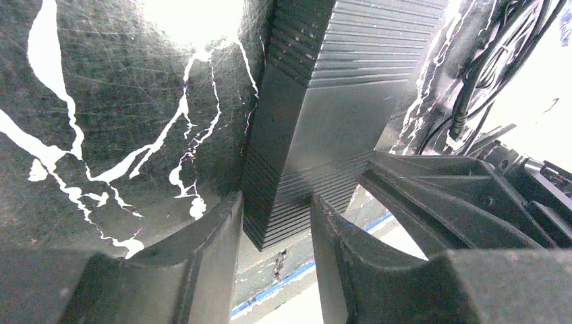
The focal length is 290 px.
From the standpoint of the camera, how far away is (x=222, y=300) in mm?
92

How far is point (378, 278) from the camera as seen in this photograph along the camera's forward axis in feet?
0.14

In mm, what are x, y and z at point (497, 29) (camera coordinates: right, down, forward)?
(166, -104, 221)

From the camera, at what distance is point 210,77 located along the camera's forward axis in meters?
0.10

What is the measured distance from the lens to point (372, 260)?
0.218 ft

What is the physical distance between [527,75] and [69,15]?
1.520ft

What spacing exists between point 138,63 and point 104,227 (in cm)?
6.9

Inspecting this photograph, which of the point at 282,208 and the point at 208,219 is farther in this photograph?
the point at 282,208

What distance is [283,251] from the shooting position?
0.24m

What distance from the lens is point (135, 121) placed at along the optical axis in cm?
9.6

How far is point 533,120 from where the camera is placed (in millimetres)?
593

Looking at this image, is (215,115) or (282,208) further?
(282,208)

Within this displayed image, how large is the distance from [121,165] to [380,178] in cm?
15.0

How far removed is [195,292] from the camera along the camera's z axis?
63 millimetres

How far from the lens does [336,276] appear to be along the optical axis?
76mm

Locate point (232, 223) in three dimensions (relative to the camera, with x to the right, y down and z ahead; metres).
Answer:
(-0.018, 0.022, 0.111)

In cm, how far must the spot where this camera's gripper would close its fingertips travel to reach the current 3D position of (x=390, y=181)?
8.0

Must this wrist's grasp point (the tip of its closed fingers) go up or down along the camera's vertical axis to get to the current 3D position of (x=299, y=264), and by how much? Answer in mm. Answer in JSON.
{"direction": "down", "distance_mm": 80}

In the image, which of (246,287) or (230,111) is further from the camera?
(246,287)

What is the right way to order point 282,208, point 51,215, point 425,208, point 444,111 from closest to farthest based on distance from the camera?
point 51,215
point 282,208
point 425,208
point 444,111

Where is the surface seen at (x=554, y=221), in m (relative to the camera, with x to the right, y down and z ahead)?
(0.130, 0.027, 0.136)

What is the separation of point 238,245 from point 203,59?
0.251ft

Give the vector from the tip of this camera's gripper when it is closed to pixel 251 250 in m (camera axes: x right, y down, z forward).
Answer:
(-0.018, 0.041, 0.052)

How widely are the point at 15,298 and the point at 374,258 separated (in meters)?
0.06

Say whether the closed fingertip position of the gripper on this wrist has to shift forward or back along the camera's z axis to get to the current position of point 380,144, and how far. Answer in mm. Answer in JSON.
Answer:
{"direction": "forward", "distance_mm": 74}

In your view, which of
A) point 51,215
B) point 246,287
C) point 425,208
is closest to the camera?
point 51,215

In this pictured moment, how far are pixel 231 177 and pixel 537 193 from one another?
0.17 meters
